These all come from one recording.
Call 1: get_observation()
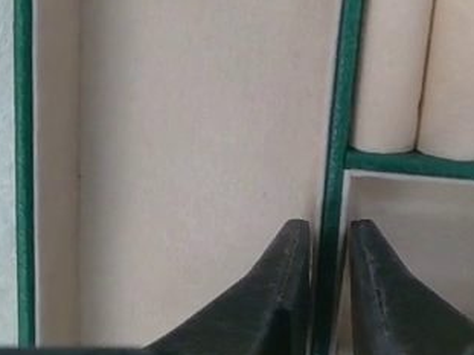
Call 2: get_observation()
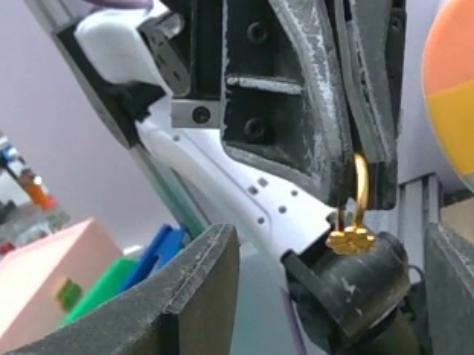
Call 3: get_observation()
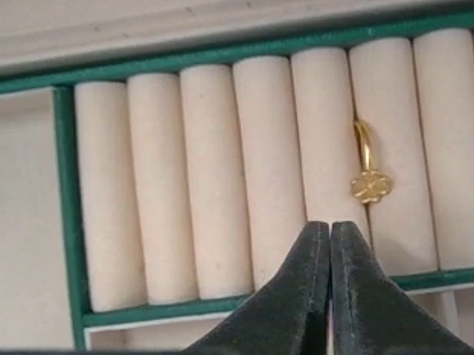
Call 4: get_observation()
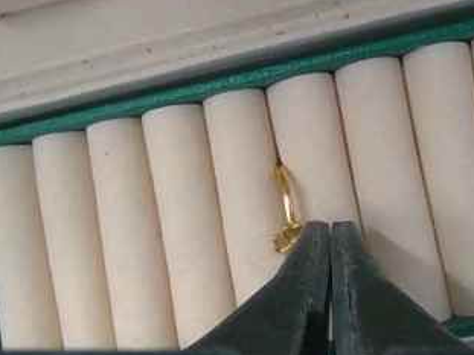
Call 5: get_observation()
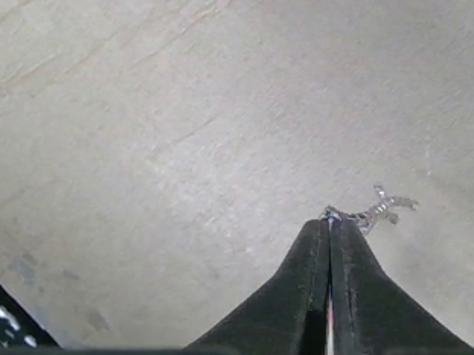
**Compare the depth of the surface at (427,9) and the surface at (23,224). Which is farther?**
The surface at (23,224).

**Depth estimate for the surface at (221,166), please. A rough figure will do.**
Approximately 24cm.

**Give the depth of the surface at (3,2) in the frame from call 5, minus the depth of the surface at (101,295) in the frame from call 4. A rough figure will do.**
10cm.

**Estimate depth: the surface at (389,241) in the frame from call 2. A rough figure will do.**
Approximately 49cm.

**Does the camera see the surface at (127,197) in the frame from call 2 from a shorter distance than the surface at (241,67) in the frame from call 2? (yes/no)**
No.

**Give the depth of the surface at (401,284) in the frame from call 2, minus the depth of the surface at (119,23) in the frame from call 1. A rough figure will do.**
32cm.

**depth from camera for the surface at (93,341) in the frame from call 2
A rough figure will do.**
Approximately 8cm.

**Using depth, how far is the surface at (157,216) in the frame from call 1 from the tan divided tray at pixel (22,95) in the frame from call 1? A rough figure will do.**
Approximately 4cm.

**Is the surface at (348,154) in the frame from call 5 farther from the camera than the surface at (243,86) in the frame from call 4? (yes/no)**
Yes.

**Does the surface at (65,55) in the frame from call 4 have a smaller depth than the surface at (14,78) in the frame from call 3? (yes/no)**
Yes.

